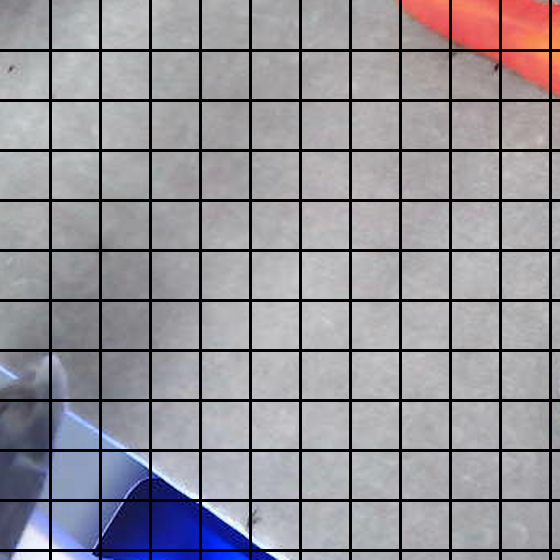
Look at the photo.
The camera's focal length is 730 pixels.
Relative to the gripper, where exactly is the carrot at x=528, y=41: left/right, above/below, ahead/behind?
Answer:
9.7 cm to the right, 3.6 cm up, 23.8 cm forward.
